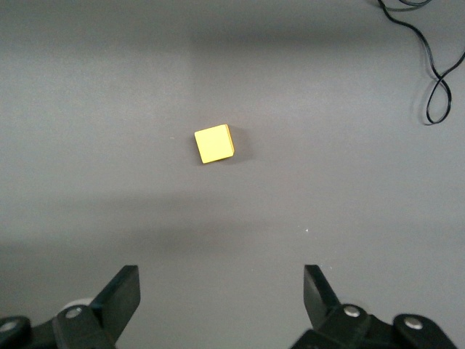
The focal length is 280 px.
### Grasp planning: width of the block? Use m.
Approx. 0.053 m

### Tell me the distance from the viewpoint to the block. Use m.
Approx. 0.434 m

